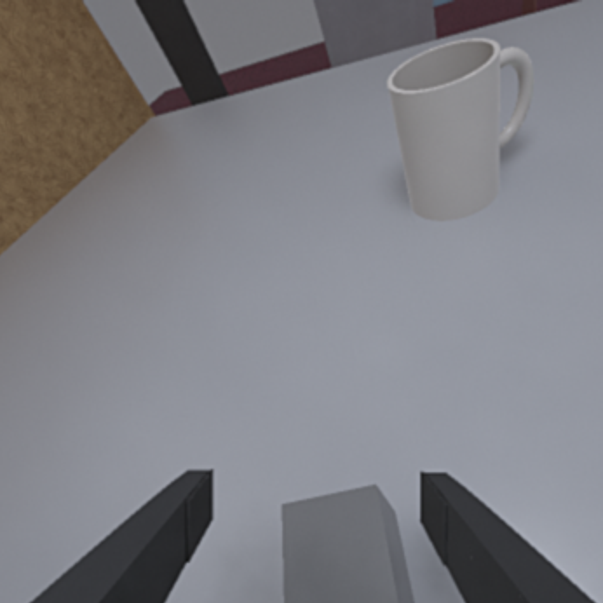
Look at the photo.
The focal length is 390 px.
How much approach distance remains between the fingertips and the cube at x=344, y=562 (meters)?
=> 0.011m or so.
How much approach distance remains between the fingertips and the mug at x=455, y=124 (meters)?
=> 0.116m or so.
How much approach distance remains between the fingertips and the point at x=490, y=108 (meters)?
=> 0.118m or so.
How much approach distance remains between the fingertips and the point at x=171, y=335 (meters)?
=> 0.200m or so.
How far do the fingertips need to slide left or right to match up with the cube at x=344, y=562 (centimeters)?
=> About 1.0cm to the right.
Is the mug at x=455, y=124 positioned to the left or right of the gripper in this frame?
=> Right, as far as I can tell.
